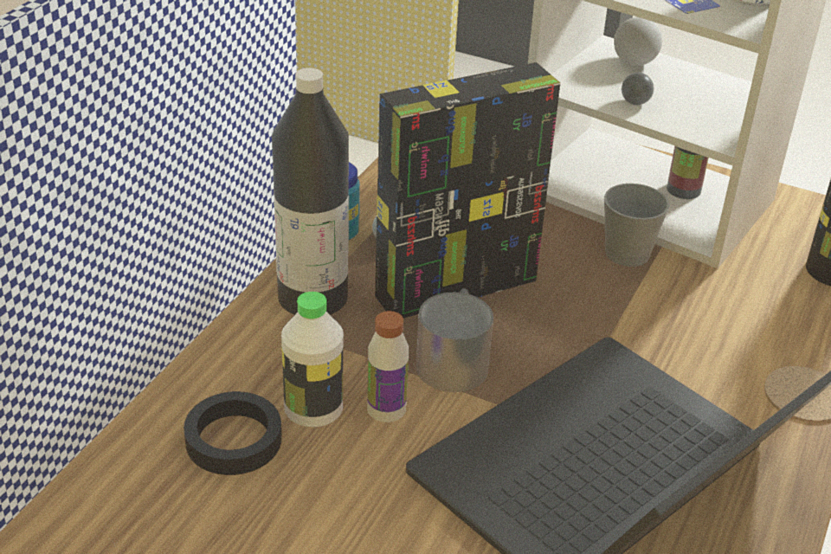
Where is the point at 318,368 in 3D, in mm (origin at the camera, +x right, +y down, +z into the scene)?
(-104, 97, 1288)

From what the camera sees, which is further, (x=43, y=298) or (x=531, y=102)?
(x=43, y=298)

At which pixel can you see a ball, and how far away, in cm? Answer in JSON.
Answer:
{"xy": [638, 41], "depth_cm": 165.0}

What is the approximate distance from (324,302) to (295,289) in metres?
0.203

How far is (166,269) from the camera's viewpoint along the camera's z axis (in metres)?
1.895

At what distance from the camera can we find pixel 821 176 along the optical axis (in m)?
3.108

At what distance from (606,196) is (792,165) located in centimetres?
173.8

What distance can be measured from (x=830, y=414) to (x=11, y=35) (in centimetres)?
104.5

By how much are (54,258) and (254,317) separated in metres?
0.326

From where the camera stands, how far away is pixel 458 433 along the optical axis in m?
1.323

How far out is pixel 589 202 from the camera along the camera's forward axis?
66.75 inches

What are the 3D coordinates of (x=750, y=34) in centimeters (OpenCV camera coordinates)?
(39.7, -28.8, 143.5)

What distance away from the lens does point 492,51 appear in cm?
352.7

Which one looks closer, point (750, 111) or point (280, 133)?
point (280, 133)

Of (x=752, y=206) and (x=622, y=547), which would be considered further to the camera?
(x=752, y=206)

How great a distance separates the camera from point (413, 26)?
2908mm

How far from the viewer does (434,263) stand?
146.5cm

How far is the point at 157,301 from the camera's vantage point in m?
1.897
